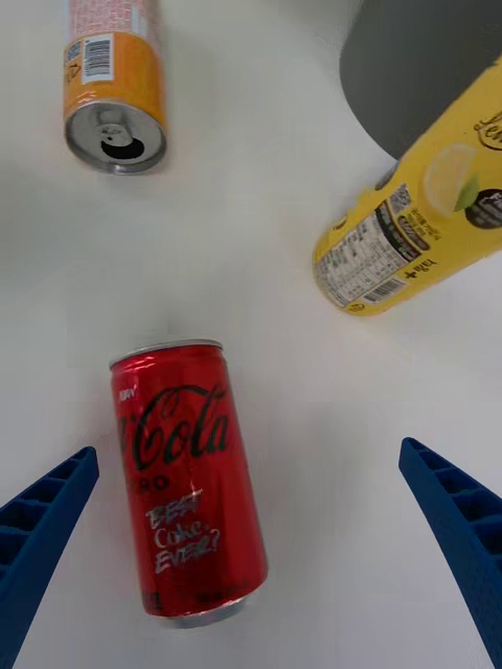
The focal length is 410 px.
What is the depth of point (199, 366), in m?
0.169
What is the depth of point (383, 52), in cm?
27.9
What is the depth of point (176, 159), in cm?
25.6
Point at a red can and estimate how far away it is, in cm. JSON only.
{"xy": [196, 526], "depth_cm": 15.1}
